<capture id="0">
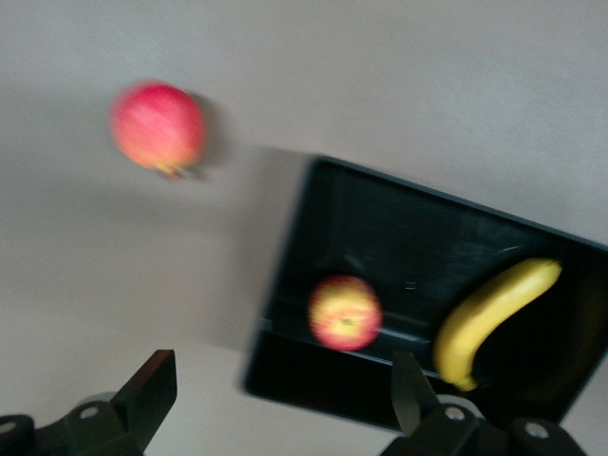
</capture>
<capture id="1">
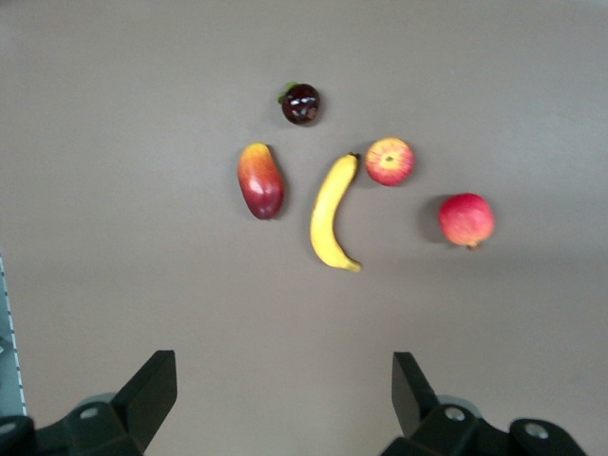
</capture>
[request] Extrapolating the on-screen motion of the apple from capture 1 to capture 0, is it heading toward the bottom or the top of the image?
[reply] The bottom
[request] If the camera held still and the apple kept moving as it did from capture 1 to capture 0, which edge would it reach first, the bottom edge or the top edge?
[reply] The bottom edge
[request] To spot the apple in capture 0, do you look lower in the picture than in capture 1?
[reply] Yes
